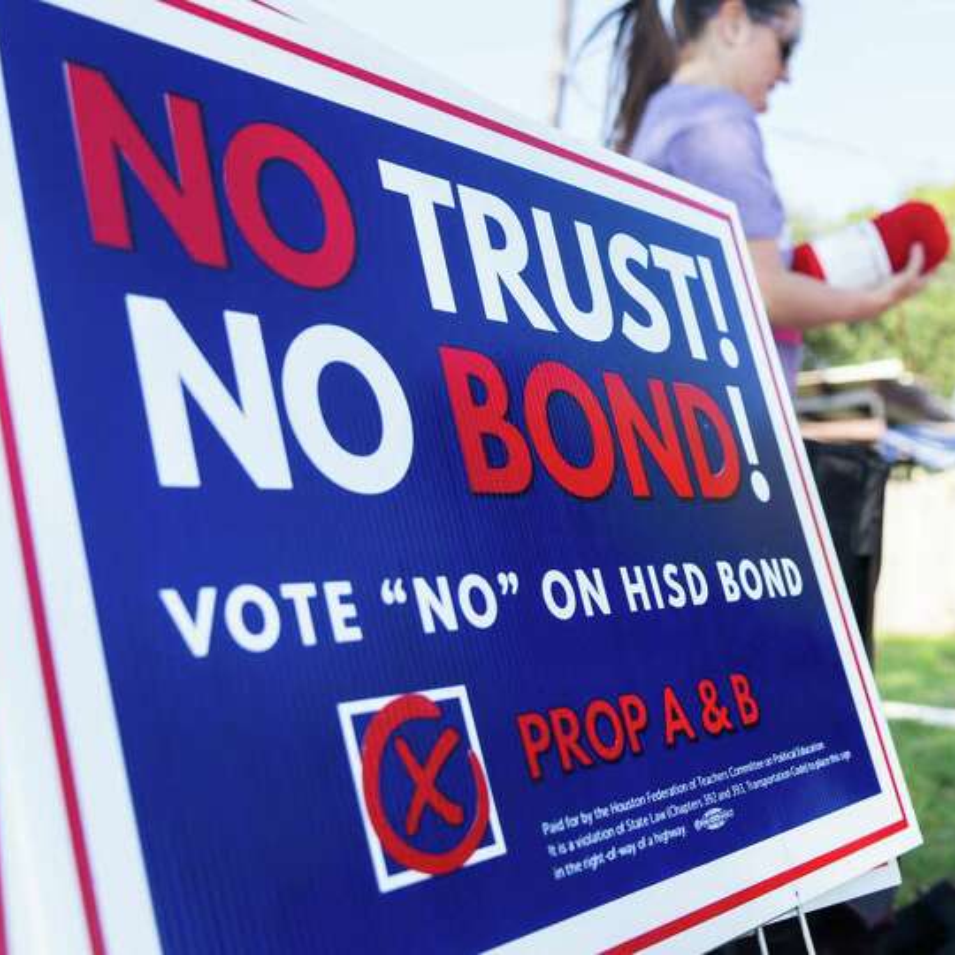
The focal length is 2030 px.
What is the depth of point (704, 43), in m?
3.051
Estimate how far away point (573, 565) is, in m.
2.037
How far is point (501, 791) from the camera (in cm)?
189.5
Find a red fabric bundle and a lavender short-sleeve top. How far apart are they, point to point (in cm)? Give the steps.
Red fabric bundle: pixel (876, 248), depth ~ 298.5 cm
Lavender short-sleeve top: pixel (717, 165), depth ~ 283.2 cm
Difference across the image ~ 25.7 cm
Depth difference = 298.5 - 283.2 = 15.3 cm
Straight-line distance = sqrt(difference across the image**2 + depth difference**2) = sqrt(25.7**2 + 15.3**2) = 29.9 cm
